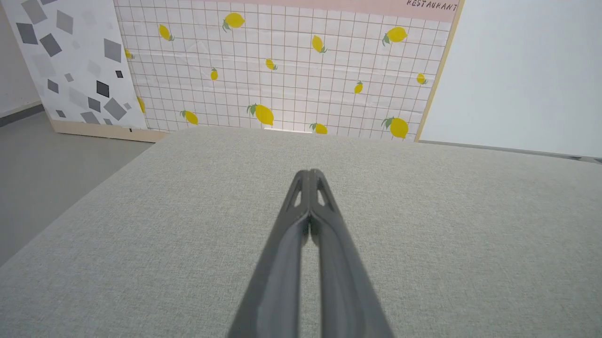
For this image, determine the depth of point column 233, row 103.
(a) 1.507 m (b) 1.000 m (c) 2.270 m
b
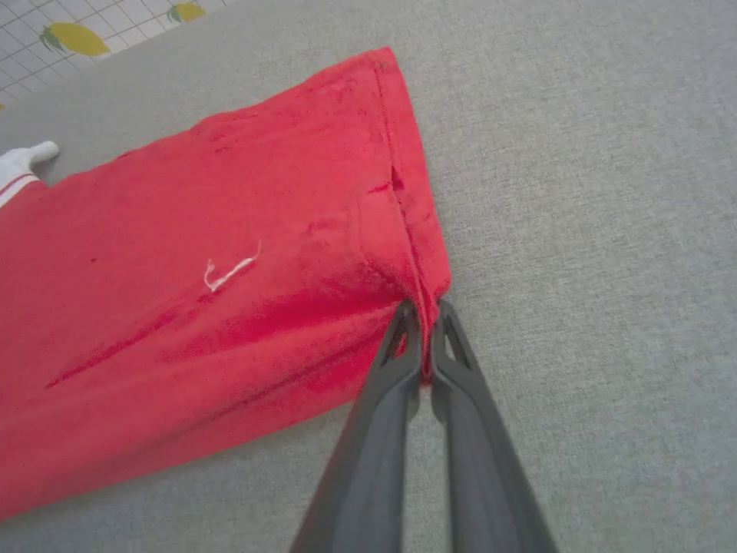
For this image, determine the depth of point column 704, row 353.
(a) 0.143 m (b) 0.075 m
a
